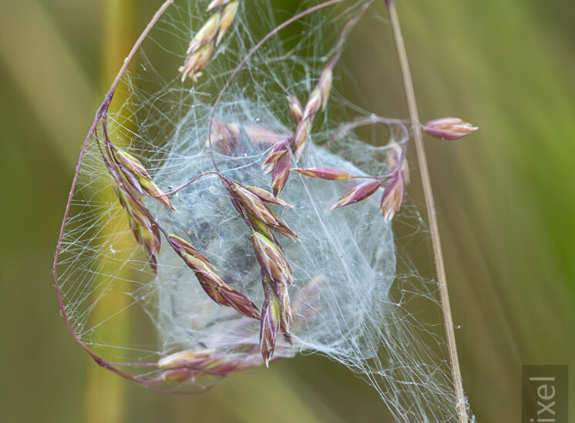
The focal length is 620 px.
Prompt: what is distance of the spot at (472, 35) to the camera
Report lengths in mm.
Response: 83 mm

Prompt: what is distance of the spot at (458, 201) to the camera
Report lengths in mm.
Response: 84 mm

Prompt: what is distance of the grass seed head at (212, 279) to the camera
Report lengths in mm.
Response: 58 mm

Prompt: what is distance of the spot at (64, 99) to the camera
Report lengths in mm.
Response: 83 mm

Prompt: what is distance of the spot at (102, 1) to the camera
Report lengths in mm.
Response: 86 mm

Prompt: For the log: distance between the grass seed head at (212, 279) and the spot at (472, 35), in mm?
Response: 50 mm

